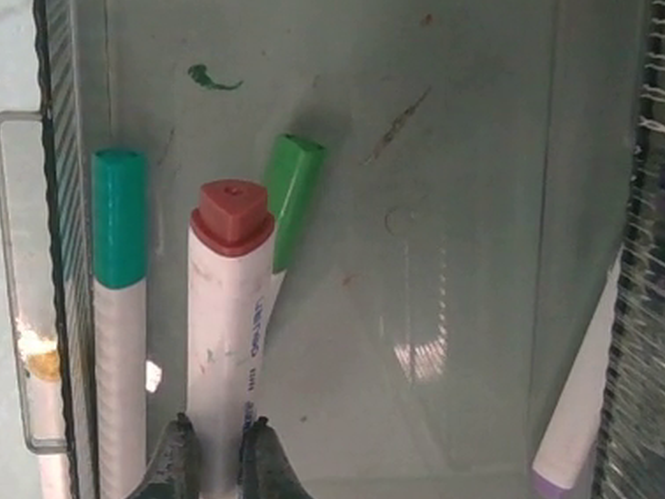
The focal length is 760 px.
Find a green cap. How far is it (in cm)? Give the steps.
Location: (118, 167)
Endpoints: (118, 149), (121, 286)
Size in pixels = √((121 - 118)² + (286 - 149)²) = 137 px
True size ≈ 3.1 cm
Distance = focal length · true size / size in pixels = 760 · 3.1 / 137 = 17.2 cm
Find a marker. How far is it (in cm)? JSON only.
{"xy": [233, 227], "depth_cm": 10.7}
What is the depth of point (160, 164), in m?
0.182
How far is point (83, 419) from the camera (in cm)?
20.1
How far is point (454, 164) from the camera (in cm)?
18.9
